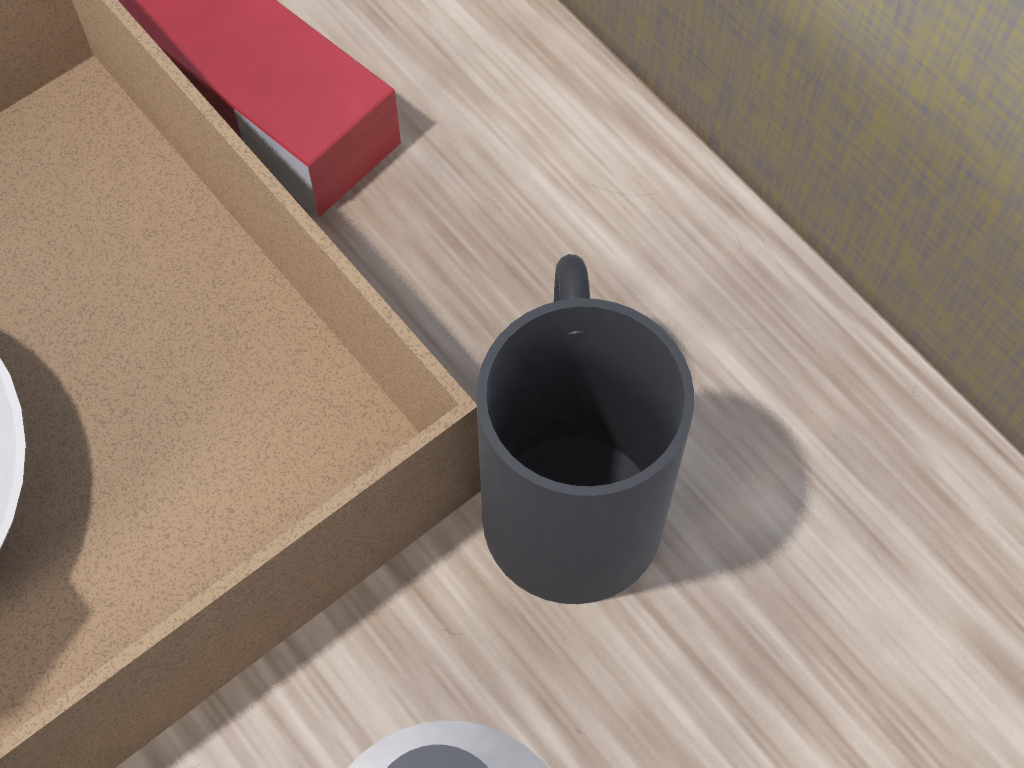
* **lens-to-pixel x=278, y=348 distance:** 59.6 cm
* **distance between pixel x=184, y=383 and the mug @ x=580, y=428:** 15.1 cm
* **depth at the mug @ x=580, y=428:** 57.1 cm
* **distance pixel x=278, y=348 to pixel x=123, y=376:** 5.9 cm
* **3D distance between pixel x=925, y=670 and pixel x=380, y=407:** 21.9 cm
* **d(pixel x=38, y=556, pixel x=157, y=559):** 4.3 cm
* **pixel x=157, y=559 z-depth:** 55.9 cm
